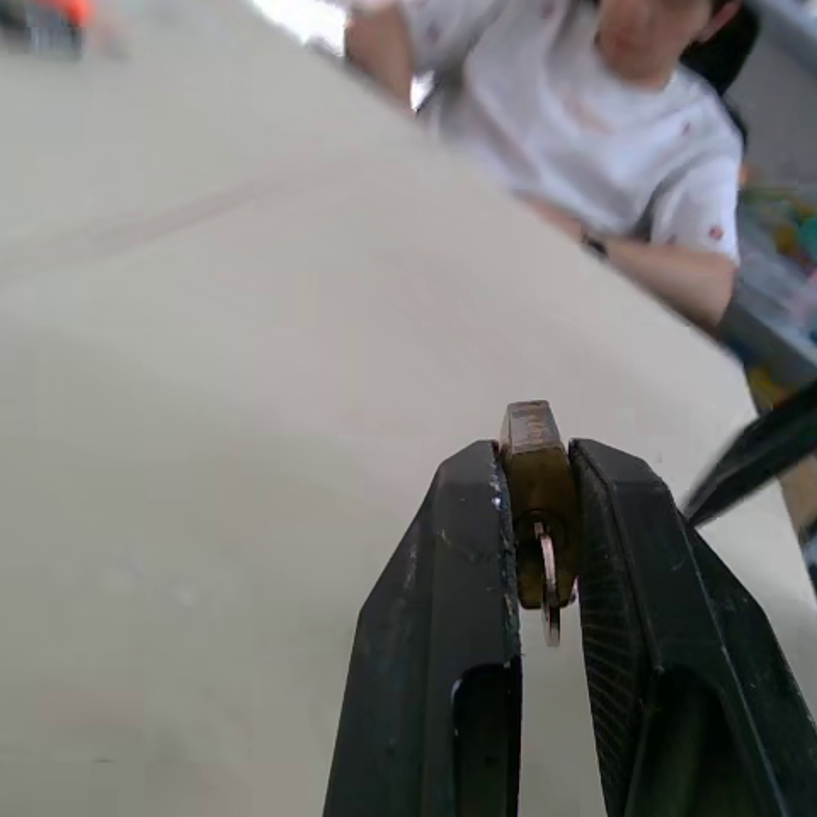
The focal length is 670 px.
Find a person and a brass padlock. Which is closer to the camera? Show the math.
Person: at (593, 121), depth ≈ 88.4 cm
Brass padlock: at (535, 496), depth ≈ 9.1 cm
Comparison: 9.1 < 88.4
Closer to the camera: brass padlock
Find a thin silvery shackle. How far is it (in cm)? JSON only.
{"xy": [548, 586], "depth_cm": 9.0}
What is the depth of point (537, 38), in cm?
86.5
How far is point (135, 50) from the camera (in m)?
0.34
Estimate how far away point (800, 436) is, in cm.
16.7
